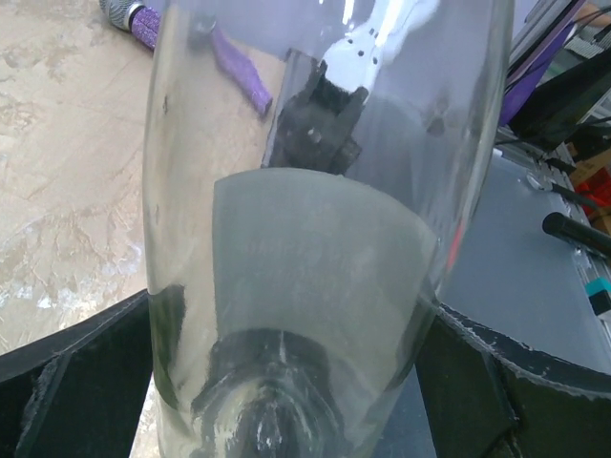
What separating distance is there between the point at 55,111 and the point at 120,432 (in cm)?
40.0

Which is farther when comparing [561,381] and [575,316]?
[575,316]

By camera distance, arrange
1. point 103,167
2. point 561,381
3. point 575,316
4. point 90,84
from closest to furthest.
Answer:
point 561,381 < point 103,167 < point 90,84 < point 575,316

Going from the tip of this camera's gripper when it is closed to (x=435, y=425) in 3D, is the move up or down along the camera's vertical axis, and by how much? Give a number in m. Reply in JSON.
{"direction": "down", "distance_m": 0.031}

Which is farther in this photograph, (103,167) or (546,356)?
(103,167)

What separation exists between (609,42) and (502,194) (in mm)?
362

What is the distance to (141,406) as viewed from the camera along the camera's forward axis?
5.02 inches

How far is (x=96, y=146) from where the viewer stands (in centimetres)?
40.5

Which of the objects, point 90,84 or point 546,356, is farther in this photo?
point 90,84

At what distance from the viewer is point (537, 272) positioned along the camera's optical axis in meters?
0.570

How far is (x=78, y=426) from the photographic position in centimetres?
9.0

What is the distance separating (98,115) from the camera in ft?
1.409

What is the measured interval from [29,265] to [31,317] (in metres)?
0.044

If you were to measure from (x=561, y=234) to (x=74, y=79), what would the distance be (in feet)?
2.277

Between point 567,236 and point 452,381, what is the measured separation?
0.640 metres

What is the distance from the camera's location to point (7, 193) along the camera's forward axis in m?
0.340

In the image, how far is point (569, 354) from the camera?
49.6 centimetres

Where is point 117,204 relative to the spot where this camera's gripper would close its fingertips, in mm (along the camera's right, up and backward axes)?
(-165, 48, -229)

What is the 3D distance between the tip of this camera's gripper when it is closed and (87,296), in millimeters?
237

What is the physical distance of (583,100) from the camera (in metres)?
0.762

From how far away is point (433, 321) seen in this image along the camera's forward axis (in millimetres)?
120

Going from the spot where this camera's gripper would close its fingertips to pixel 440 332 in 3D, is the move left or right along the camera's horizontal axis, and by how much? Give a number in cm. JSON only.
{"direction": "right", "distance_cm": 4.6}

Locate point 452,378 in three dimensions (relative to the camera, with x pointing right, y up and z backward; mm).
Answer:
(38, -39, -105)

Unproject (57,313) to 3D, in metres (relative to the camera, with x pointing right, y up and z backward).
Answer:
(-0.185, -0.063, -0.303)

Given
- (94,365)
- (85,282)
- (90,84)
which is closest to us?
(94,365)

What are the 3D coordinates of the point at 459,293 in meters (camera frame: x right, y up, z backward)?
(0.181, -0.076, -0.480)

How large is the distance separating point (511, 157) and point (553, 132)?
156 millimetres
